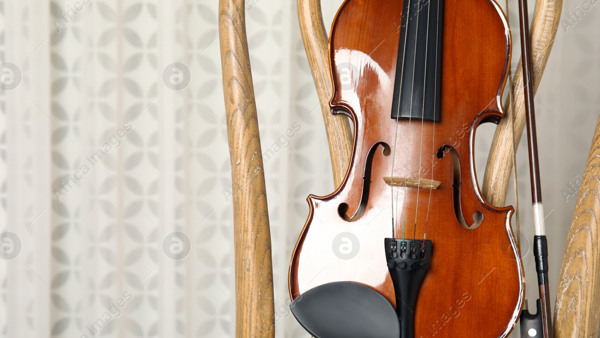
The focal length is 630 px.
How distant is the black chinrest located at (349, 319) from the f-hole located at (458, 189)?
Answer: approximately 15.7 cm
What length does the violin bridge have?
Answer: approximately 4.9 cm
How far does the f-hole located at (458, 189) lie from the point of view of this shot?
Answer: approximately 57.0 cm
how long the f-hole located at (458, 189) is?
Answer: approximately 7.9 cm
